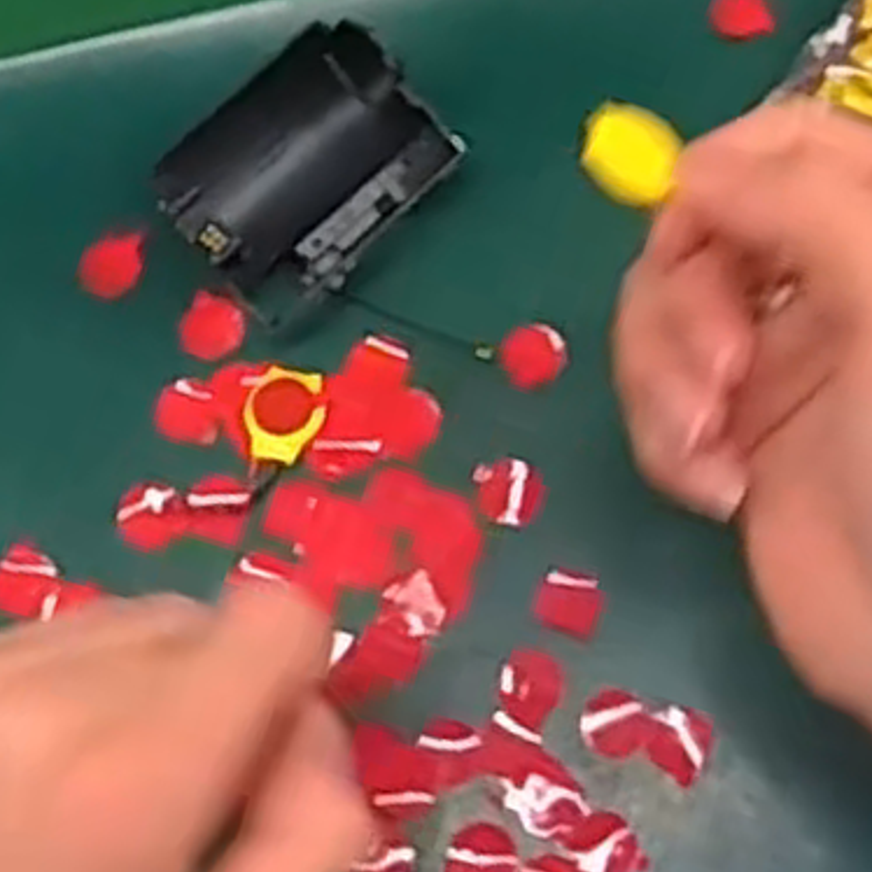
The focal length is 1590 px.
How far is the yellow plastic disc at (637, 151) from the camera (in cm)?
31.7
